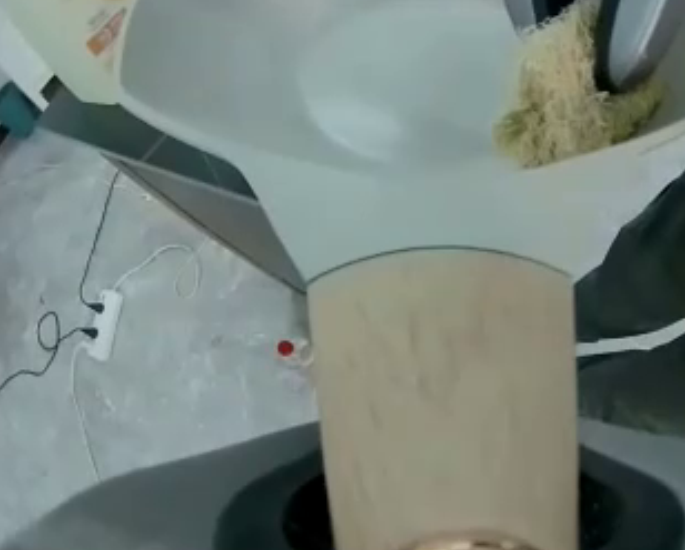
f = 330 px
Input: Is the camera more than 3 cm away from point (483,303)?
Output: yes
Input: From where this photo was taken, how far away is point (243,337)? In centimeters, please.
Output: 97.6 cm from the camera.
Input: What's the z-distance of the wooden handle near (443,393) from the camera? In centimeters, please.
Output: Depth: 6.0 cm.
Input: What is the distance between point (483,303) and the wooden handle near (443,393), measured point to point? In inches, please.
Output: My estimate is 0.8 in.
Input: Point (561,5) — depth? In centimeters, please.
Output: About 9.0 cm.
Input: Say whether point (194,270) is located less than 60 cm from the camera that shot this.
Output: no
